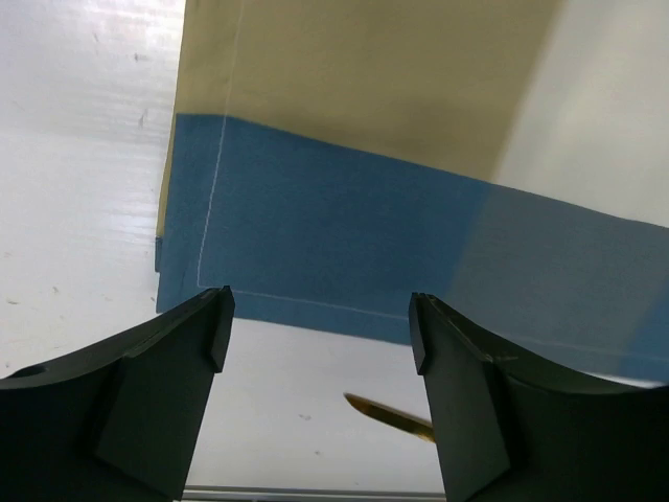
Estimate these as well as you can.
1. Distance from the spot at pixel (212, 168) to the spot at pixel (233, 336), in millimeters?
approximately 103 mm
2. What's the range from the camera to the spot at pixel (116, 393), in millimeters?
approximately 79 mm
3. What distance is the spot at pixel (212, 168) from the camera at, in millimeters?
approximately 196 mm
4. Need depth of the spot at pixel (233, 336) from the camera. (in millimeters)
approximately 247 mm
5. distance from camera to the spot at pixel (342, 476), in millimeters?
approximately 320 mm
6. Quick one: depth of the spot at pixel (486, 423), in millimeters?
approximately 81 mm
